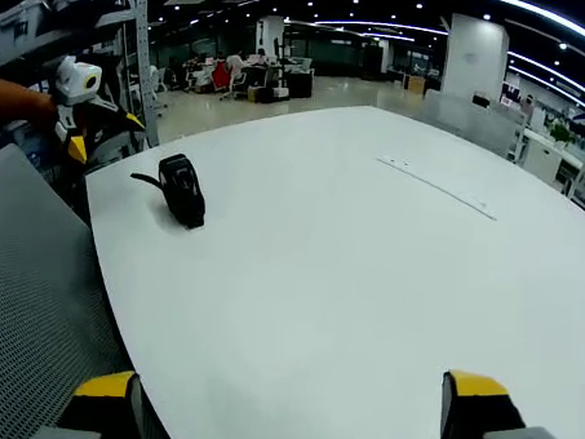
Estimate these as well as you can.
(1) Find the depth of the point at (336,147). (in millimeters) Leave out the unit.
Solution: 652
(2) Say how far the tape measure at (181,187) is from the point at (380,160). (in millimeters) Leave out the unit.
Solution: 439
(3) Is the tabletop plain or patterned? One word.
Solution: Plain
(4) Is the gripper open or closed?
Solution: It's open.
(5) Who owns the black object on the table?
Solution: I can't tell who owns it from the photo.
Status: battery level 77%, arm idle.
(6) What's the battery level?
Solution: The battery level is 77%.
